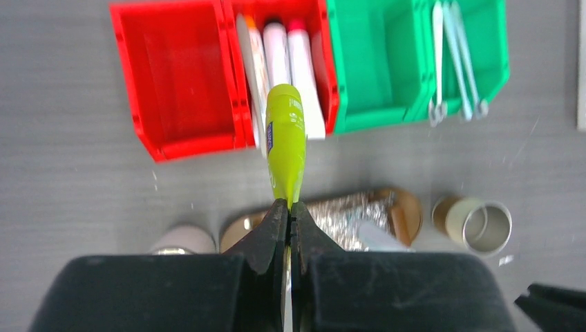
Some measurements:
1. Say the depth of point 551,86. Use m.
0.502 metres
2. If I'm looking through this camera, how far away is point 208,198 in m?
0.435 metres
3. whether point 273,115 is farther from the viewer than point 35,226
Return a boolean.
false
4. How far is point 53,241 from where the picture was taken in m?
0.409 metres
5. Guess how far point 94,92 is from the lens. Use m.
0.396 metres
